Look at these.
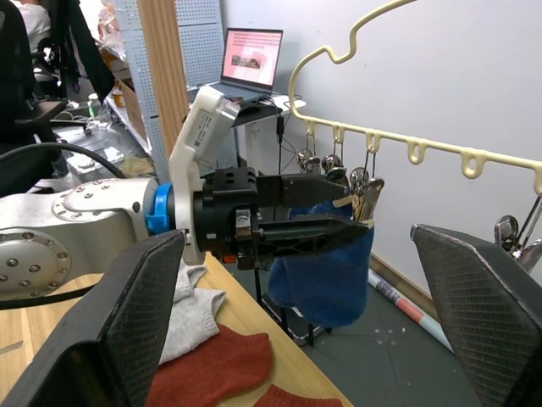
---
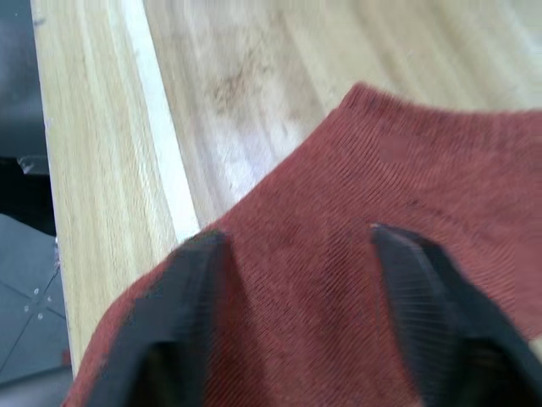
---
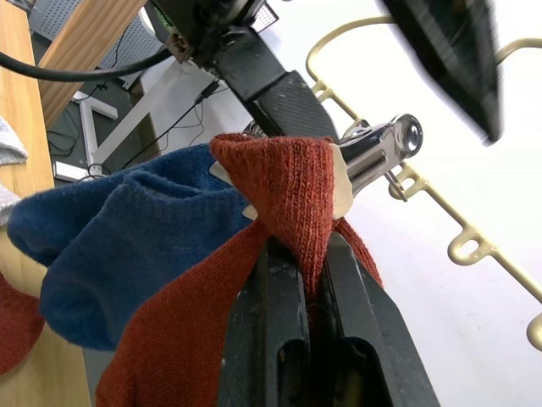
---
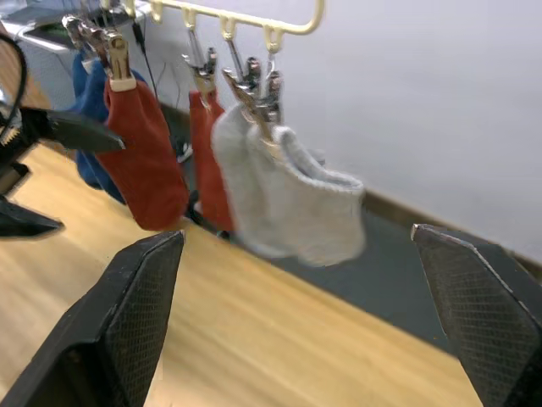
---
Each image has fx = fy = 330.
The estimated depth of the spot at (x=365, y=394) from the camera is 29.9 cm.
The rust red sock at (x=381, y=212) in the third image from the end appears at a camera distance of 11.3 cm.
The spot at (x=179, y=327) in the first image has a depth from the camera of 37.3 cm.
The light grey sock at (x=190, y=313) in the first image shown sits 39.1 cm from the camera.
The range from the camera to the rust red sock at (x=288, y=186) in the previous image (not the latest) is 7.5 cm.
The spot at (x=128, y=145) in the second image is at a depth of 14.1 cm.
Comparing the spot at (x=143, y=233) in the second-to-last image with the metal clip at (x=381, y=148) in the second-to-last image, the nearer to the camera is the metal clip at (x=381, y=148) in the second-to-last image.
